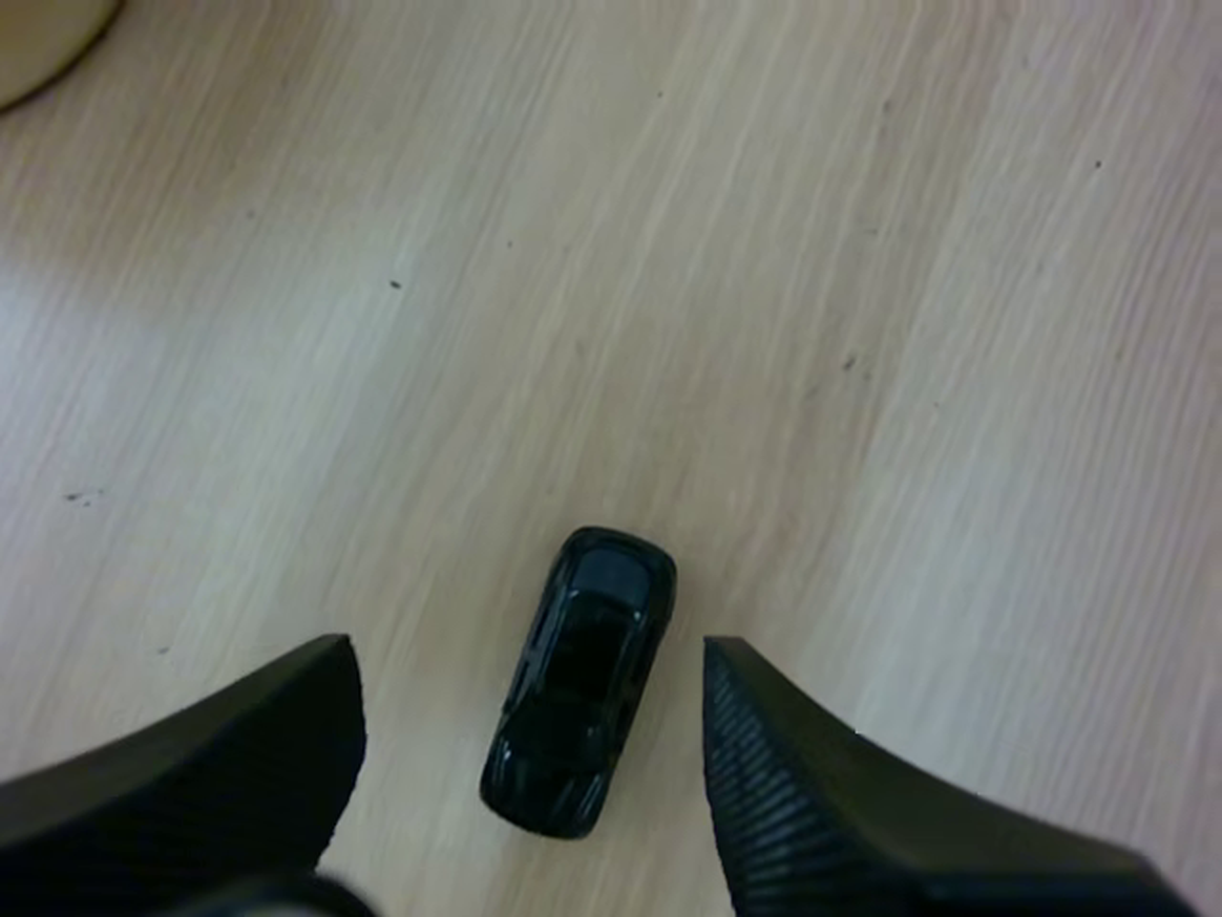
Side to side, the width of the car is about 27 millimetres.
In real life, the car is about 65 millimetres long.
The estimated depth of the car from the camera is 154 millimetres.
